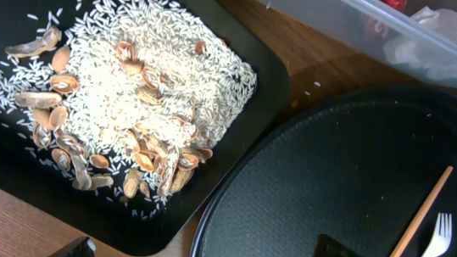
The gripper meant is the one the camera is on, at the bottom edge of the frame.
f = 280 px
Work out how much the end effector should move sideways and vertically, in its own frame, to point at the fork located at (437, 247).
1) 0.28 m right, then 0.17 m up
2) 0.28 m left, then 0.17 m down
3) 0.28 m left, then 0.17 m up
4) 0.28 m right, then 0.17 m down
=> 4
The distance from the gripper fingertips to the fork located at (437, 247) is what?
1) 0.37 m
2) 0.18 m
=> 1
